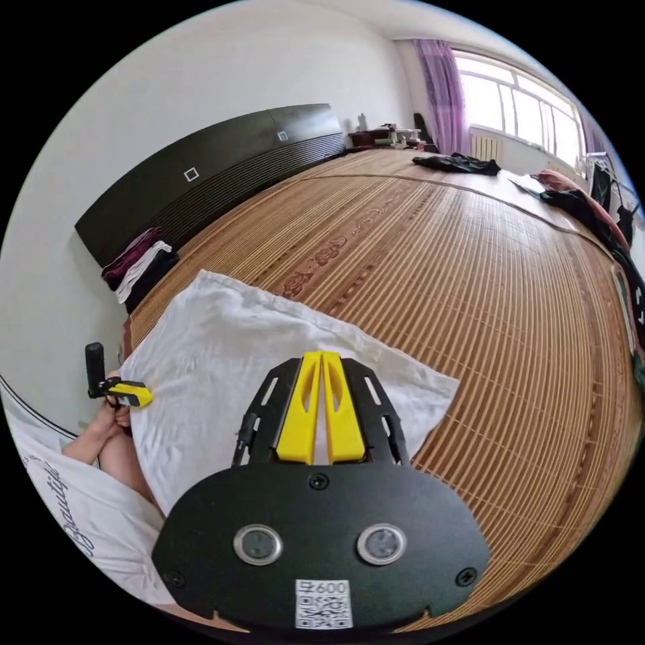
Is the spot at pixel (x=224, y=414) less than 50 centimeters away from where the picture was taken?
yep
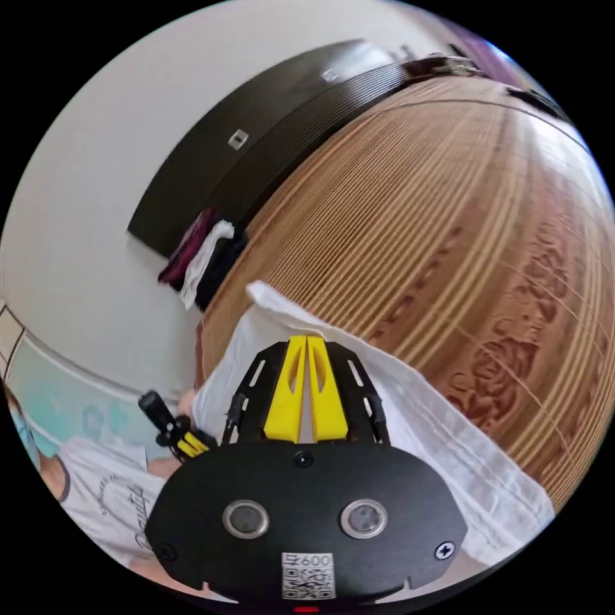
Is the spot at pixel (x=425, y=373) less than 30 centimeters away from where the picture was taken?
yep
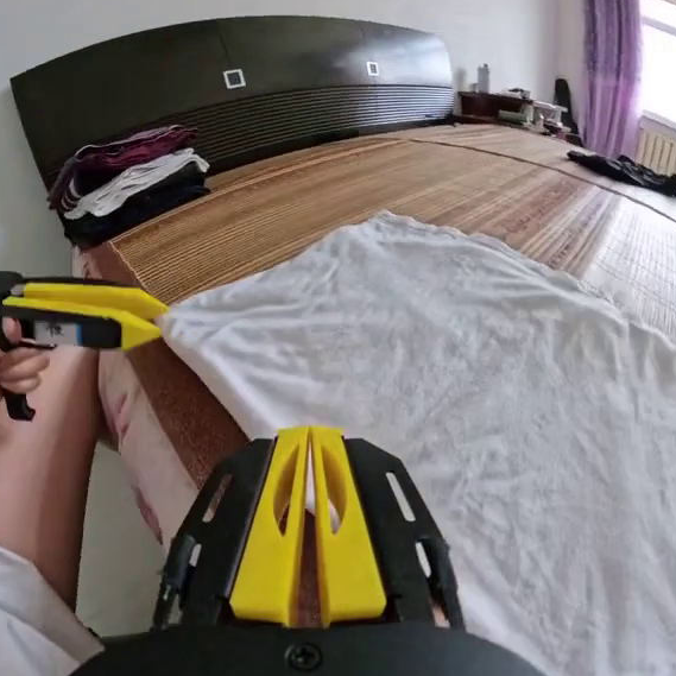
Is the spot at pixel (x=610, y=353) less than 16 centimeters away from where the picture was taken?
nope
